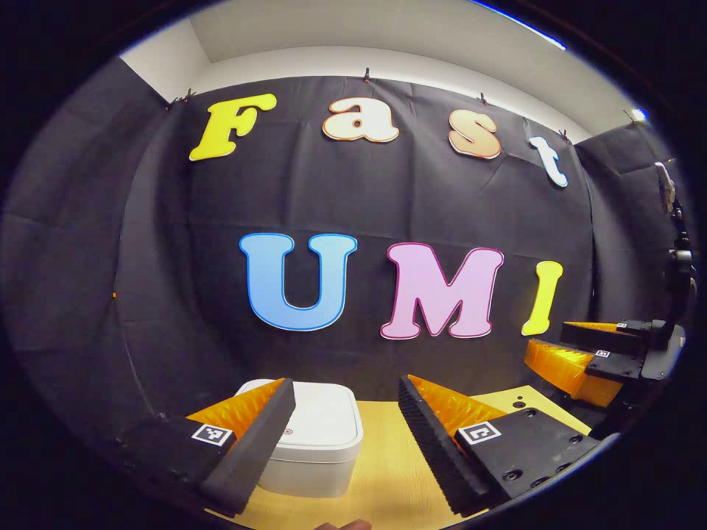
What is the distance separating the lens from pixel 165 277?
61.6cm

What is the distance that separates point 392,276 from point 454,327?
0.268m

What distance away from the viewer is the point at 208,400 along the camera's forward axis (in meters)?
0.660

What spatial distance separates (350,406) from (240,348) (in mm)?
518

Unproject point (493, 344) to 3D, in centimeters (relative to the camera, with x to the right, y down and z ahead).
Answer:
(47.7, 30.2, 65.4)

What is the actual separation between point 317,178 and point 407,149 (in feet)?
0.955

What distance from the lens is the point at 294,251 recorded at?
64.7 centimetres

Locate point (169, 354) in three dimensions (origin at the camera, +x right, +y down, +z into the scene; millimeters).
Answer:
(-659, 359, 596)

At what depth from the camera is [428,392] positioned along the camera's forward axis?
107 mm

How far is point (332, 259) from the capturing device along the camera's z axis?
2.092 ft

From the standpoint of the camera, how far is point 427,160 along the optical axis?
622mm

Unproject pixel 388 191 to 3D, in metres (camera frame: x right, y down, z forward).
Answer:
(0.099, -0.235, 0.632)

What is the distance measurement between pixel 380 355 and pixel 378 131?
0.791m

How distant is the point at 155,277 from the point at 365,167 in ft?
2.615

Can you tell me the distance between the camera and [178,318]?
2.113 feet

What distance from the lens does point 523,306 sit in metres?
0.636

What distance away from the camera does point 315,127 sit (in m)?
0.632

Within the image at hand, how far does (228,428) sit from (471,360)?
31.57 inches
